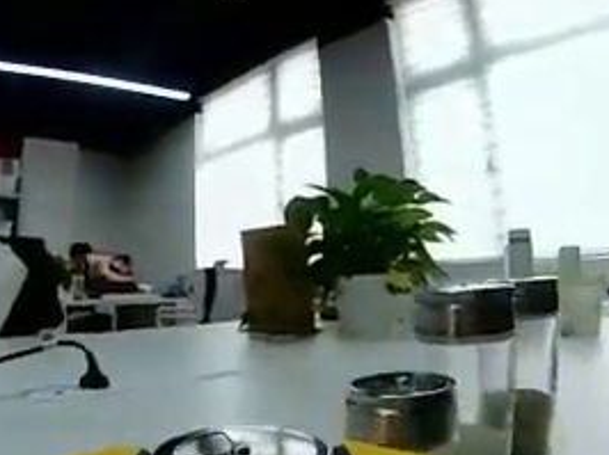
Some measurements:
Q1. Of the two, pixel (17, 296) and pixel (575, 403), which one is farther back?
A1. pixel (17, 296)

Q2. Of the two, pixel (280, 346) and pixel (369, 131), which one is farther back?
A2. pixel (369, 131)

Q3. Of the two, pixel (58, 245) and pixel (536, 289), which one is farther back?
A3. pixel (58, 245)

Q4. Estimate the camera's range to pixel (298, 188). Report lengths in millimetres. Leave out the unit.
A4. 3714

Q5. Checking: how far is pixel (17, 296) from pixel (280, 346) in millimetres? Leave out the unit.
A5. 653

